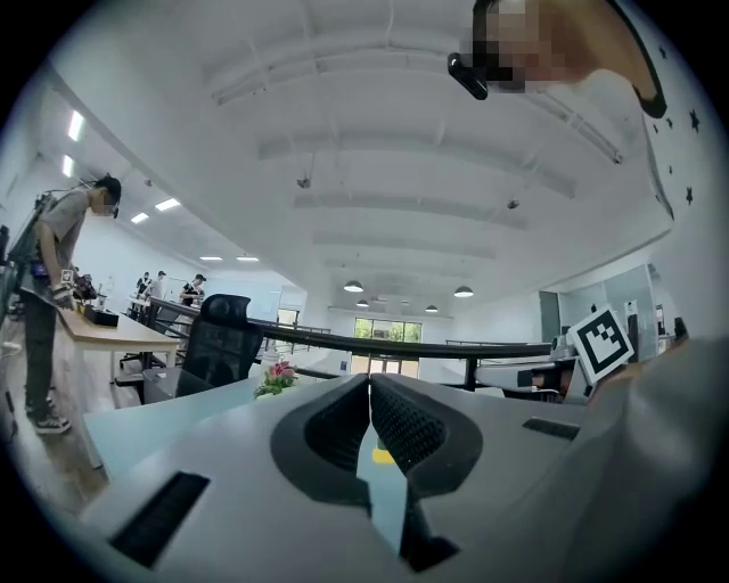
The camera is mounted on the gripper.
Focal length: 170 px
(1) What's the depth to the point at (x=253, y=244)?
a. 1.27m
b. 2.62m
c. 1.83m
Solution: b
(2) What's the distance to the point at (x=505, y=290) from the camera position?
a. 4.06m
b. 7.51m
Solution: a
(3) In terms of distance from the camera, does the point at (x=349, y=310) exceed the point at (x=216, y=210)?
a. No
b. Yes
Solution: b
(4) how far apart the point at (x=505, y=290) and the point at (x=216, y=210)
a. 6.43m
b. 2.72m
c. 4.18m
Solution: a
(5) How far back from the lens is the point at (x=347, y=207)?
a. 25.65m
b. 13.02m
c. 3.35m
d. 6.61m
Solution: c
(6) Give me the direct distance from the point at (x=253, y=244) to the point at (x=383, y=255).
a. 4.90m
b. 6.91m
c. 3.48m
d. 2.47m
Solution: c
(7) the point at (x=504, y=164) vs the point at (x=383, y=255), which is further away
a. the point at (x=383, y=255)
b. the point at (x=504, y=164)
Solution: a
